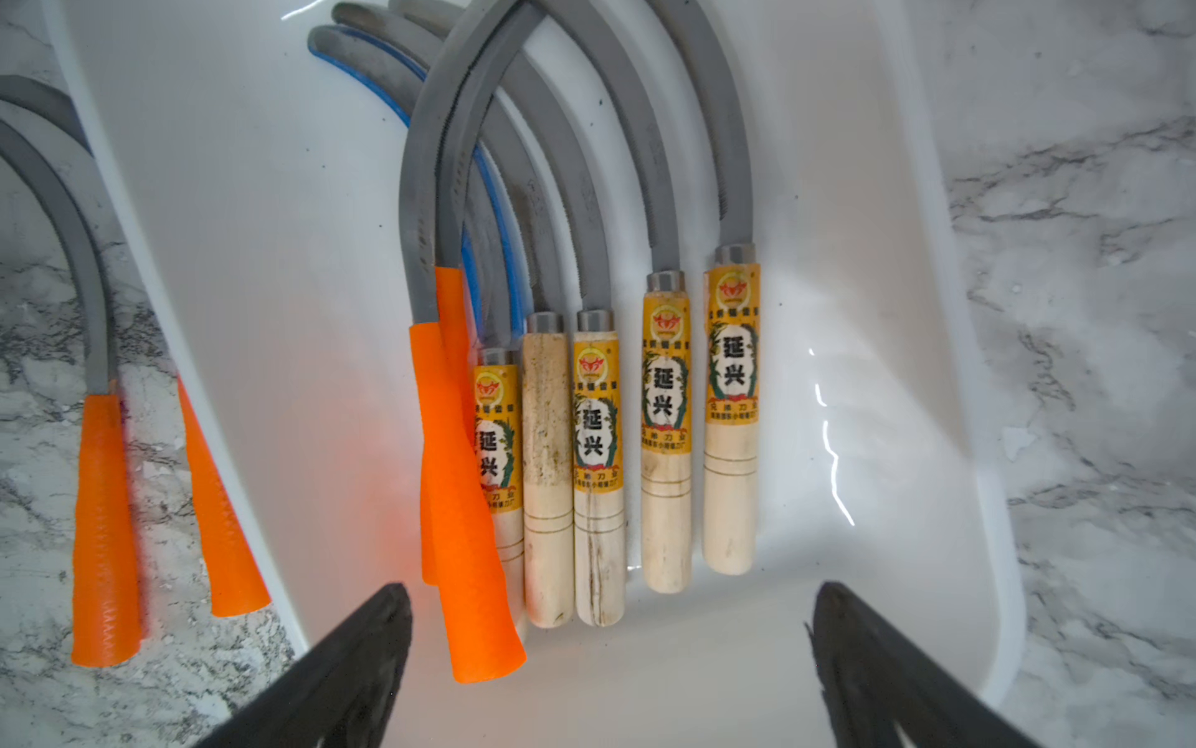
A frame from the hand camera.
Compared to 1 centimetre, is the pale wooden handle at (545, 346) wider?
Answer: Yes
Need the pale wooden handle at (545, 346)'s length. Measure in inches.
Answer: Roughly 5.0 inches.
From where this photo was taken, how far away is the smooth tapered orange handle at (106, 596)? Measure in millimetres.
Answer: I'd estimate 234 millimetres.
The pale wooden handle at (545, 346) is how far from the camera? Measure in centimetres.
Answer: Somewhere near 18.5 centimetres.
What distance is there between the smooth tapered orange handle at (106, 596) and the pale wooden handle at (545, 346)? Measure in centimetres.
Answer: Looks like 28.7 centimetres.
